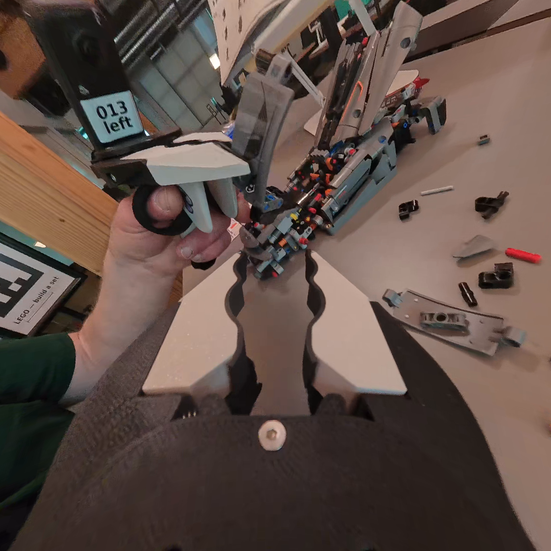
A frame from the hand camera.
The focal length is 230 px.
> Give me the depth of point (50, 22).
14.0 cm.
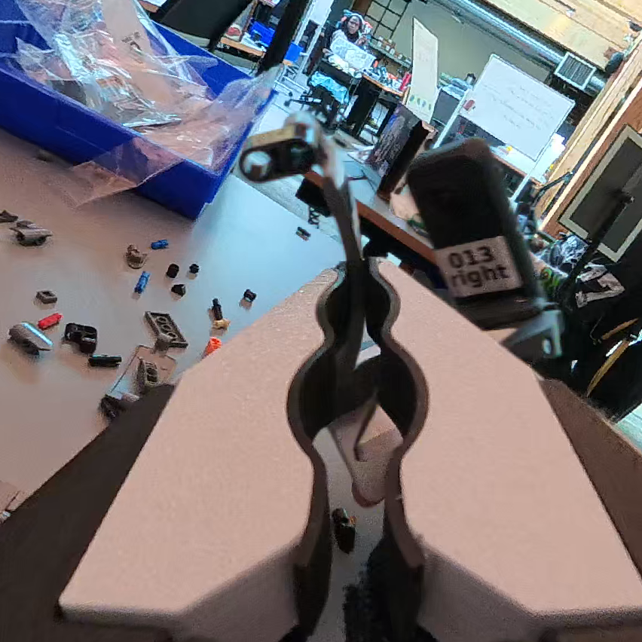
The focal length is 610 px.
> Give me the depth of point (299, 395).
9.4 cm.
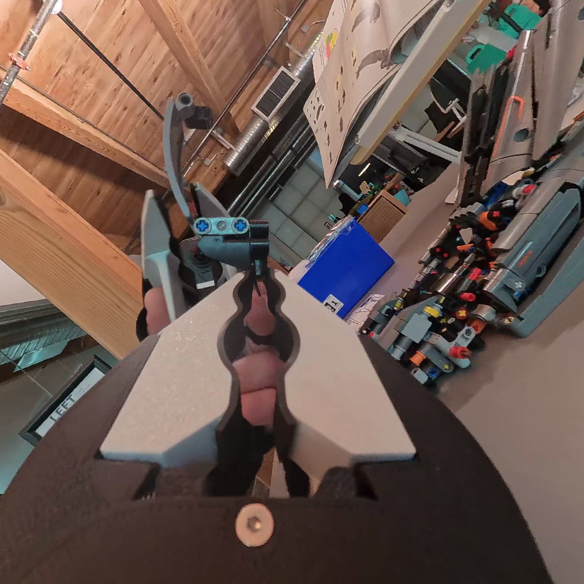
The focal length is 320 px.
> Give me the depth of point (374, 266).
56.2 cm.
